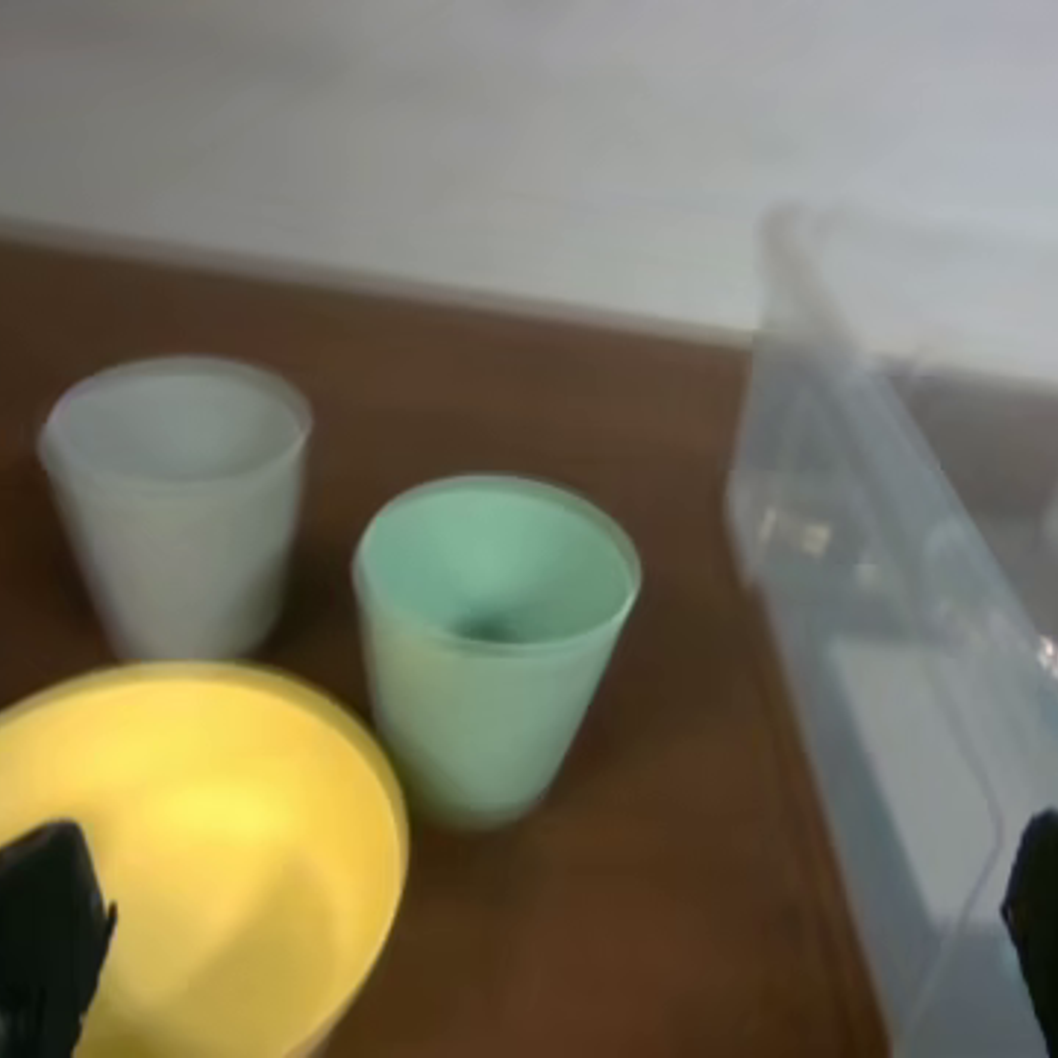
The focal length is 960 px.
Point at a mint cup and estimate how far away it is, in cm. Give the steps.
Position in the image: (495, 562)
Opposite edges: (405, 780), (537, 482)
Span in pixels = sqrt((537 - 405)**2 + (780 - 482)**2) = 326 px
True span ~ 9.9 cm
Depth = focal length * true span / span in pixels = 960 * 9.9 / 326 = 29.2 cm
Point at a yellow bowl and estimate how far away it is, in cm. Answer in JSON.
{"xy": [221, 780], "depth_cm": 27.4}
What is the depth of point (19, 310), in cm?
51.8
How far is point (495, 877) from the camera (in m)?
0.285
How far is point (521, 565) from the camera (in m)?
0.311
